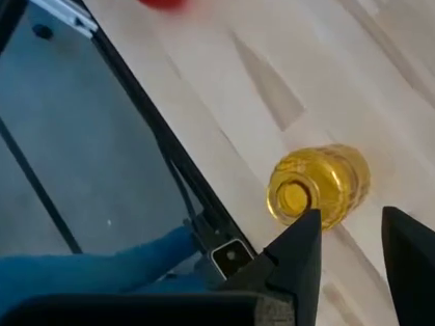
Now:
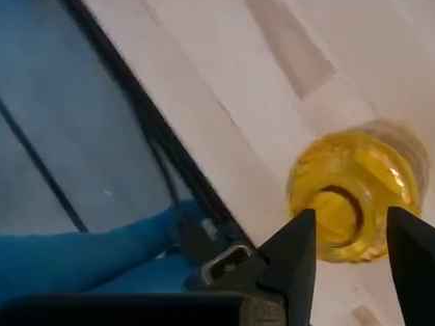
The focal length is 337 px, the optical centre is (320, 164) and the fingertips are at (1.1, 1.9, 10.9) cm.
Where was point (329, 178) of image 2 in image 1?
[291, 173]
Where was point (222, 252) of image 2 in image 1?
[224, 243]
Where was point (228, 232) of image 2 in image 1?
[229, 230]
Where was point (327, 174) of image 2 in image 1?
[290, 171]
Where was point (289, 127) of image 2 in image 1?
[274, 150]
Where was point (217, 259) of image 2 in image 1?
[220, 246]
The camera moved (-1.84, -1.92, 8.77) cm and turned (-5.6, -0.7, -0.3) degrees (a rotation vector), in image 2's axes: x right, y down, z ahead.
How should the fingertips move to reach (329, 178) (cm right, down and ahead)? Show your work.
Same point in image 1: (291, 173)
Lens distortion: small
Without the rotation = (291, 173) rotated by (5.6, 0.7, 0.3) degrees = (295, 140)
Shift in y = 140 − 178 = -38 px
Pixels from centre = 140 − 164 = -24 px
Depth = (focal length × move down − pixels from centre × move ahead) ÷ shift = (337 × (-1.92) − (-24) × 8.77) ÷ (-38) = (-647.04 − (-210.48)) ÷ (-38) = -436.56 ÷ (-38) = 11.5 cm
Right of the camera = (x − centre x) × depth ÷ focal length = (329 − 320) × 11.5 ÷ 337 = 0.3 cm
Down from the camera = (y − centre y) × depth ÷ focal length = (178 − 164) × 11.5 ÷ 337 = 0.5 cm
Offset = (right, down, depth) − fingertips = (0.3, 0.5, 11.5) − (1.1, 1.9, 10.9) = (-0.8, -1.4, 0.6) cm
Is that point where the fingertips would close? maybe
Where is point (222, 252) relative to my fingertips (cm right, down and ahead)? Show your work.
Same point in image 1: (224, 243)
Lens distortion: small
Without the rotation = (224, 243) rotated by (5.6, 0.7, 0.3) degrees = (230, 208)
Shift in y = 208 − 252 = -44 px
Pixels from centre = 208 − 164 = 44 px
Depth = (focal length × move down − pixels from centre × move ahead) ÷ shift = (337 × (-1.92) − 44 × 8.77) ÷ (-44) = (-647.04 − 385.88) ÷ (-44) = -1032.92 ÷ (-44) = 23.5 cm
Right of the camera = (x − centre x) × depth ÷ focal length = (222 − 320) × 23.5 ÷ 337 = -6.8 cm
Down from the camera = (y − centre y) × depth ÷ focal length = (252 − 164) × 23.5 ÷ 337 = 6.1 cm
Offset = (right, down, depth) − fingertips = (-6.8, 6.1, 23.5) − (1.1, 1.9, 10.9) = (-7.9, 4.2, 12.6) cm
Is that point where the fingertips would close? no
